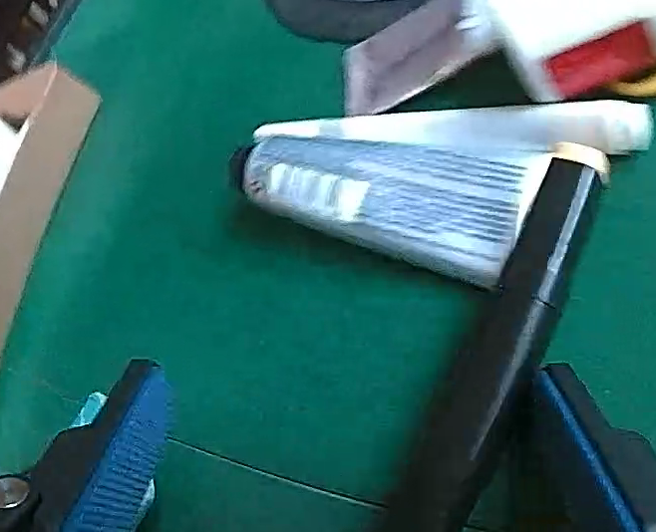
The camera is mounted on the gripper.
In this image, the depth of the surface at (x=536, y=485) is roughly 0.118 m.
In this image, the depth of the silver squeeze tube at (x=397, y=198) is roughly 0.155 m.
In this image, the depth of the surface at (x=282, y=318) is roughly 0.181 m.
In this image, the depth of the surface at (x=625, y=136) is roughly 0.128 m.
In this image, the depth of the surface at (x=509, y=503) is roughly 0.119 m.
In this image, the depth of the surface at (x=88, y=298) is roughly 0.258 m.
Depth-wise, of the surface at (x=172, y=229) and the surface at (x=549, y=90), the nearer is the surface at (x=549, y=90).
